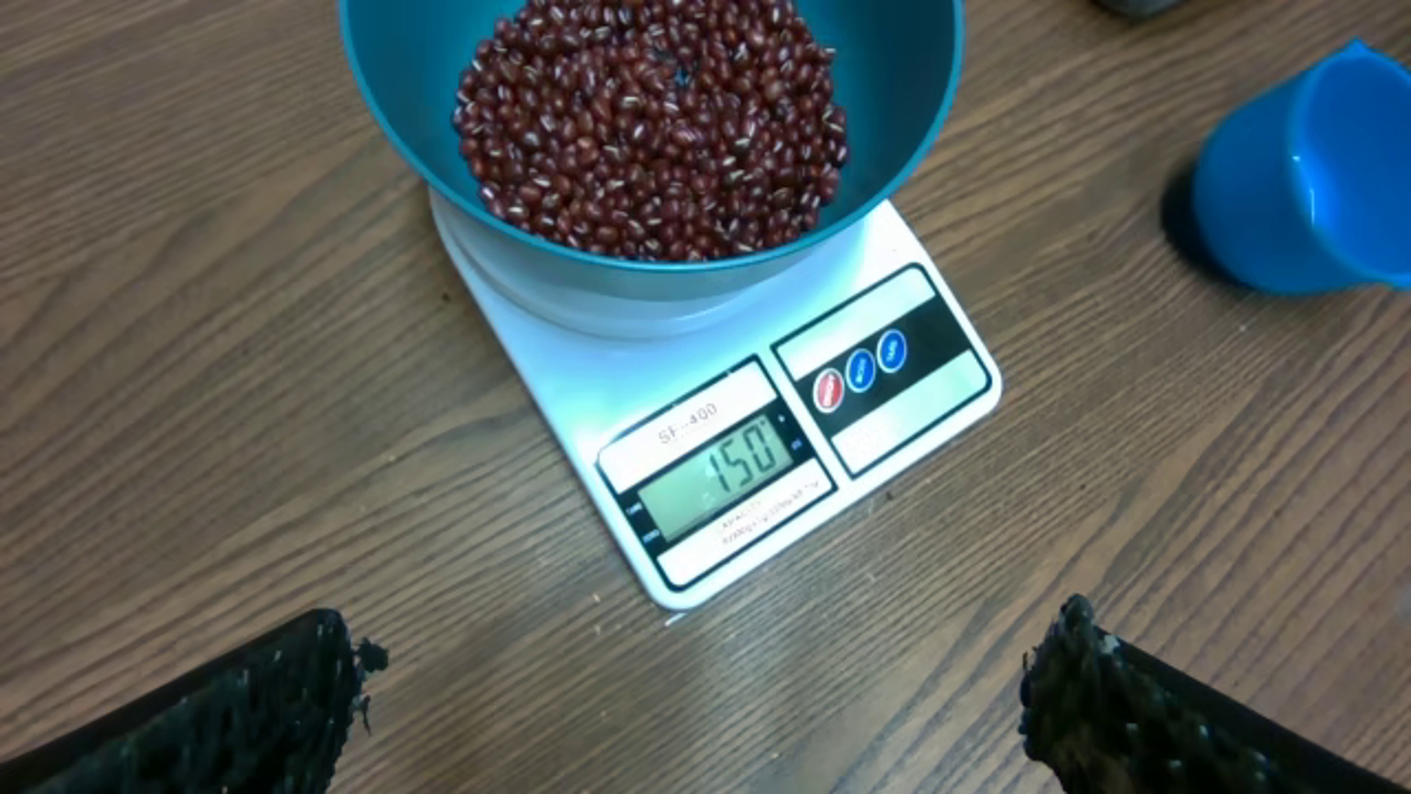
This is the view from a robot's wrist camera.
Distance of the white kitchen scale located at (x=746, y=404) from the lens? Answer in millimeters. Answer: about 250 mm
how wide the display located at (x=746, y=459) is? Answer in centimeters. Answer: about 1.9 cm
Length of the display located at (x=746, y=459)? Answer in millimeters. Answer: about 51 mm
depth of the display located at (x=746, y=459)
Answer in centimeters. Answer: about 24.7 cm
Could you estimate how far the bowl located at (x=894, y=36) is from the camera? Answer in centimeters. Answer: about 22.2 cm
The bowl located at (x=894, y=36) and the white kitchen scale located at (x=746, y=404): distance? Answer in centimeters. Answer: about 12.7 cm
